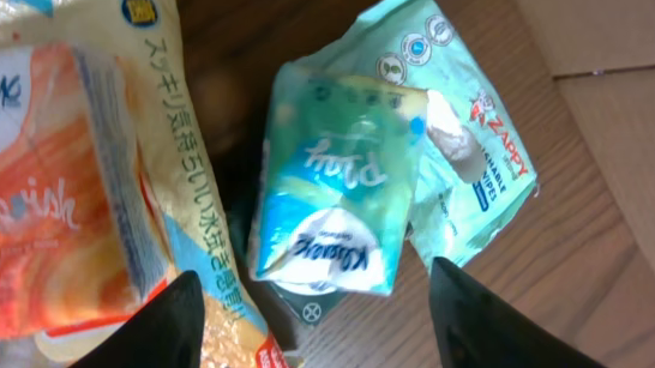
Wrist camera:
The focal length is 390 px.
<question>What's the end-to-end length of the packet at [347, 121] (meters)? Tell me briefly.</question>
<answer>Somewhere around 0.079 meters.</answer>
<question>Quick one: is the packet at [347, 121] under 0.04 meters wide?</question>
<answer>nope</answer>
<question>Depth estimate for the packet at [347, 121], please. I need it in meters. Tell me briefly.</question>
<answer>The camera is 0.132 meters from the packet at [347, 121].</answer>
